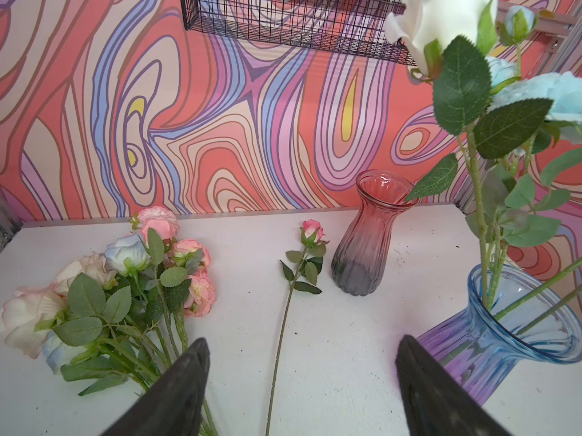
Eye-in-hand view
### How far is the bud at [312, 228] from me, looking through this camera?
Roughly 55.2 centimetres.

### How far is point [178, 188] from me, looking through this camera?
About 59.3 centimetres from the camera.

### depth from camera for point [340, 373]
38.1 centimetres.

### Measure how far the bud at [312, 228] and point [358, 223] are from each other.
About 15.1 centimetres.

